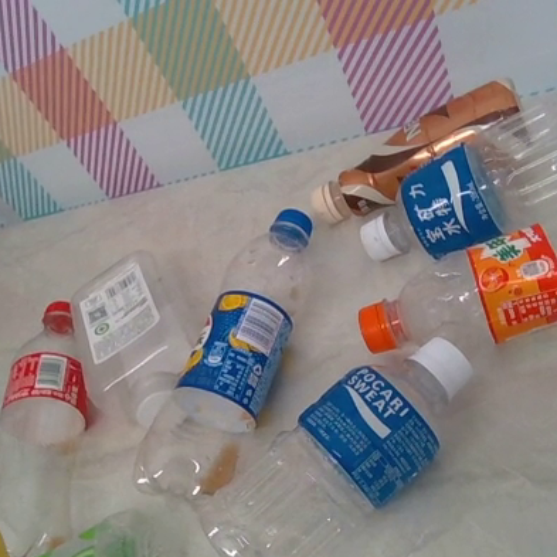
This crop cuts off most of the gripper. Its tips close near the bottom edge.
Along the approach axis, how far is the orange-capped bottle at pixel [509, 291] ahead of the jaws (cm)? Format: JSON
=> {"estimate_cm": 21}
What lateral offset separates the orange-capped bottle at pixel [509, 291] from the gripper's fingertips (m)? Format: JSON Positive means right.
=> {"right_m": 0.12}
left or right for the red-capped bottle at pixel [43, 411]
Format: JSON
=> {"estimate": "left"}
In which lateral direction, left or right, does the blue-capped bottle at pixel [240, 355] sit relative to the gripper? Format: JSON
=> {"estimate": "left"}
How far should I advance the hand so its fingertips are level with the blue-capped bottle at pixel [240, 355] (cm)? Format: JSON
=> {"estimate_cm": 24}
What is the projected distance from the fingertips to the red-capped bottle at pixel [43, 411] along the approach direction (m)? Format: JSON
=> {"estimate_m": 0.28}
